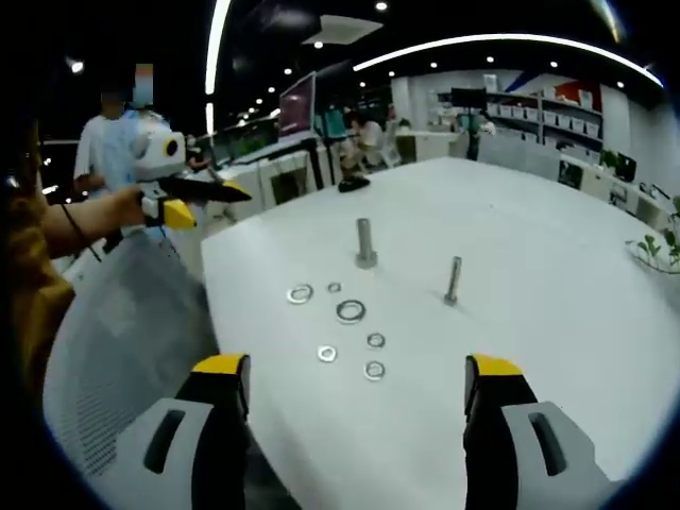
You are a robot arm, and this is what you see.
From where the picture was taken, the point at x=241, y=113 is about 3.712 m away.
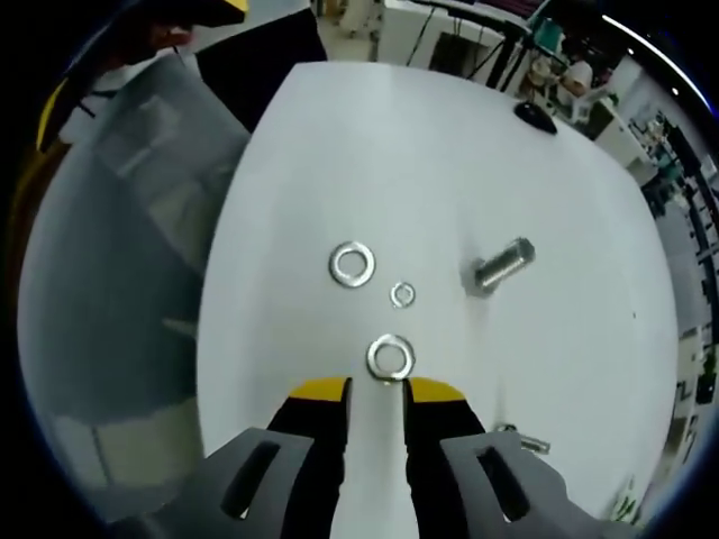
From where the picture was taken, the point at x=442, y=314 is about 0.176 m away.
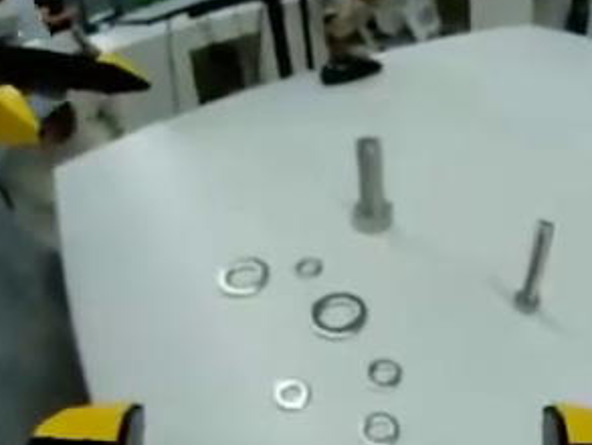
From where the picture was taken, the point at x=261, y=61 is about 2.262 m away.
